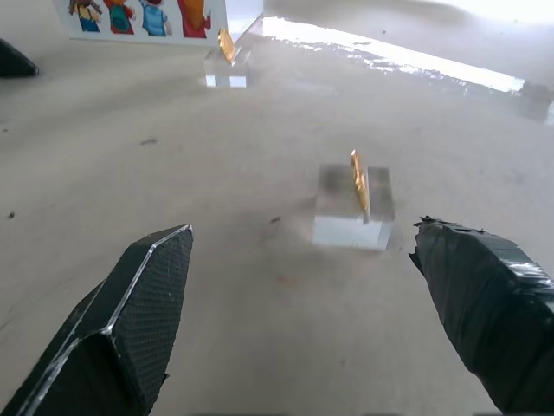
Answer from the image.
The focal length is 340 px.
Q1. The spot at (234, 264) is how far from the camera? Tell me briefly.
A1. From the lens, the spot at (234, 264) is about 13.6 centimetres away.

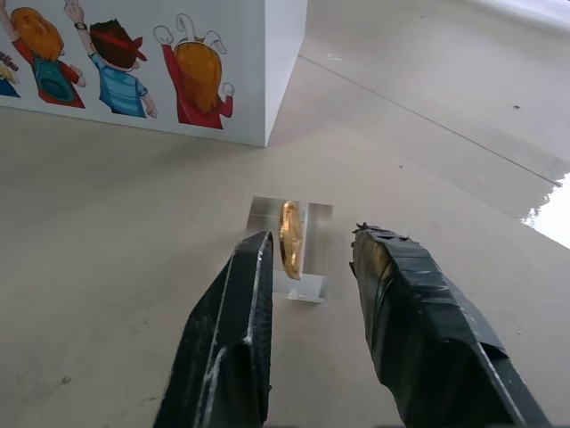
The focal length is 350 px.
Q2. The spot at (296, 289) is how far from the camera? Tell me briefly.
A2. From the lens, the spot at (296, 289) is about 12.5 centimetres away.

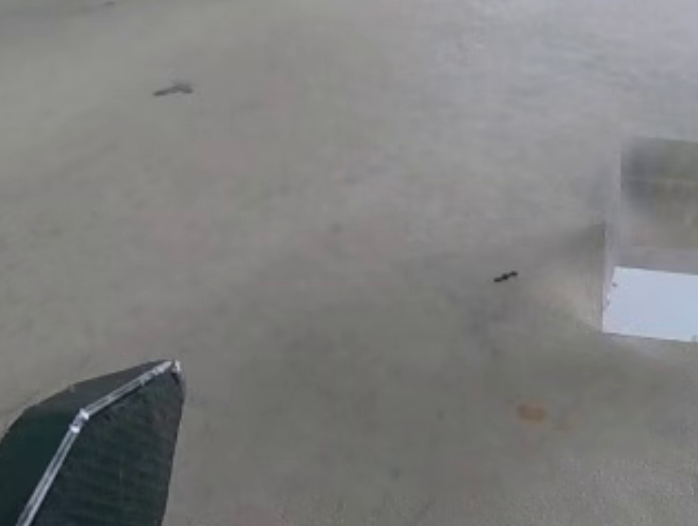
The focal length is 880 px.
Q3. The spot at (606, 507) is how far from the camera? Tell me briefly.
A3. From the lens, the spot at (606, 507) is about 12.3 centimetres away.

